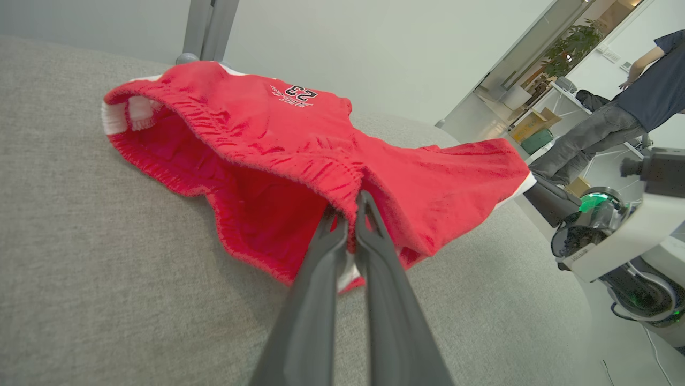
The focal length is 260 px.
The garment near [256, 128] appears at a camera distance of 17.0 cm.
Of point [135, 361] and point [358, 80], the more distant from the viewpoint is point [358, 80].
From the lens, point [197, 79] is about 18.1 cm away.
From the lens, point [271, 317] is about 14.9 cm away.
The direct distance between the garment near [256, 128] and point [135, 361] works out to 13.3 cm.
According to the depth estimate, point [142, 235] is 14.2 cm from the camera.
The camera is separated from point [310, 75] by 67.6 cm.
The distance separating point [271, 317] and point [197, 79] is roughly 16.4 cm.
